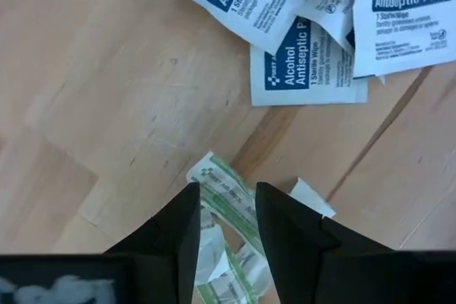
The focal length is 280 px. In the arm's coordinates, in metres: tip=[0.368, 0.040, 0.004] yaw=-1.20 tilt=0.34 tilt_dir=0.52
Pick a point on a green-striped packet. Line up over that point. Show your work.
Green-striped packet: pixel (226, 196)
Where the gripper would land: (233, 192)
Gap right in the picture ≈ -0.003 m
Gap up in the picture ≈ -0.001 m
Picture right, in the arm's axes = (cos(yaw), sin(yaw)) = (cos(-1.20), sin(-1.20)) = (0.362, -0.932)
Picture up, in the arm's axes = (-sin(yaw), cos(yaw)) = (0.932, 0.362)
Move = gap right × picture right + gap up × picture up = -0.003 × (0.362, -0.932) + (-0.001) × (0.932, 0.362) = (-0.002, 0.002) m
New position = tip + move = (0.368, 0.040) + (-0.002, 0.002) = (0.366, 0.042) m
Length of the move = √((-0.002)² + 0.002²) = 0.003 m
Lined up to begin with (within 0.02 m)? 0.003 < 0.02, so yes
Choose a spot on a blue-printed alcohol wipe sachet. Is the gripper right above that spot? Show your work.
Blue-printed alcohol wipe sachet: pixel (306, 72)
Where the gripper would land: (233, 192)
Gap right in the picture ≈ 0.029 m
Gap up in the picture ≈ 0.051 m
Picture right, in the arm's axes = (cos(yaw), sin(yaw)) = (cos(-1.20), sin(-1.20)) = (0.362, -0.932)
Picture up, in the arm's axes = (-sin(yaw), cos(yaw)) = (0.932, 0.362)
Move = gap right × picture right + gap up × picture up = 0.029 × (0.362, -0.932) + 0.051 × (0.932, 0.362) = (0.058, -0.009) m
New position = tip + move = (0.368, 0.040) + (0.058, -0.009) = (0.426, 0.031) m
Length of the move = √(0.058² + (-0.009)²) = 0.059 m
Lined up (within 0.02 m)? 0.059 ≥ 0.02, so no
